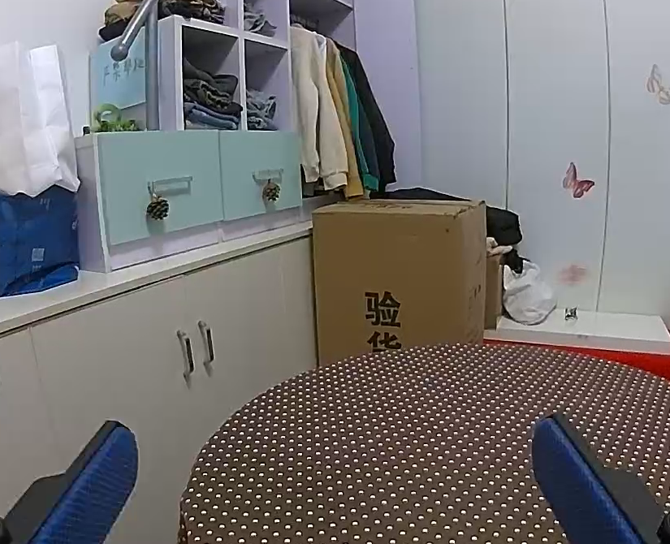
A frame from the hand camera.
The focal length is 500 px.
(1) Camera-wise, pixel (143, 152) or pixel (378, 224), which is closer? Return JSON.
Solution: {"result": "pixel (143, 152)"}
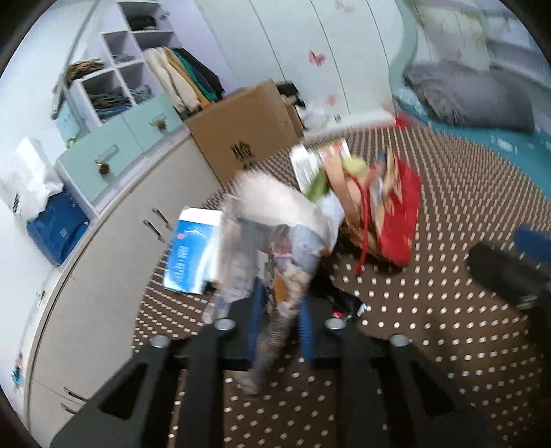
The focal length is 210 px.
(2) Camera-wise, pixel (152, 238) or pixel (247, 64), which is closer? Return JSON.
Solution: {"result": "pixel (152, 238)"}
